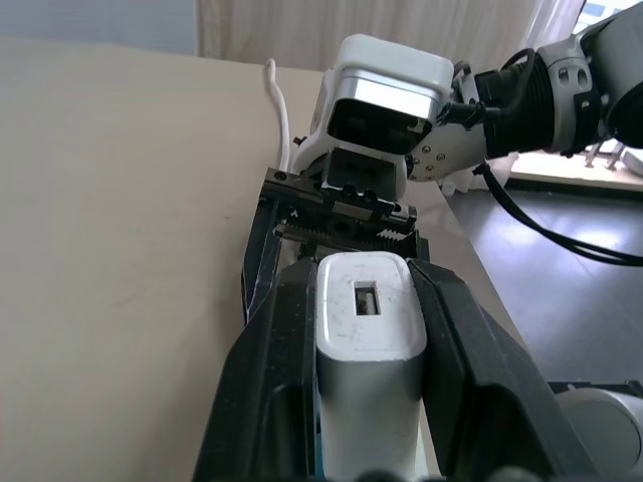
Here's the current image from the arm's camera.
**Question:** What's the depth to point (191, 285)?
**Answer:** About 0.210 m from the camera.

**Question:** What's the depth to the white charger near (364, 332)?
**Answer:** About 0.077 m from the camera.

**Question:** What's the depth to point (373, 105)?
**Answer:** About 0.149 m from the camera.

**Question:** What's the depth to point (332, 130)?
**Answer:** About 0.179 m from the camera.

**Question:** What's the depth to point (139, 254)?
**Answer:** About 0.223 m from the camera.

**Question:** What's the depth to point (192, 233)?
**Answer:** About 0.246 m from the camera.

